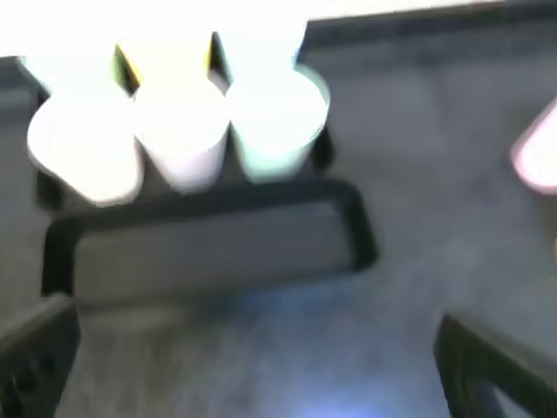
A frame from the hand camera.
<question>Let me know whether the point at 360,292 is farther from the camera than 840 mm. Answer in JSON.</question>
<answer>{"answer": false}</answer>
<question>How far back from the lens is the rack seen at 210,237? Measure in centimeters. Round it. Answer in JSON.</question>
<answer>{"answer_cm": 34}</answer>
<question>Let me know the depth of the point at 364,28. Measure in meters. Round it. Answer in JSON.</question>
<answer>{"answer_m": 0.44}</answer>
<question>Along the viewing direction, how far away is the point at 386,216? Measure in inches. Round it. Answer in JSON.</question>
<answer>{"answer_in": 15}</answer>
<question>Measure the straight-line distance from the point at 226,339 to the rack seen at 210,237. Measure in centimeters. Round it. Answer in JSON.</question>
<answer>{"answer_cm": 9}</answer>
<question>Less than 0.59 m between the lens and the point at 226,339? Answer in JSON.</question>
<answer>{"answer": true}</answer>
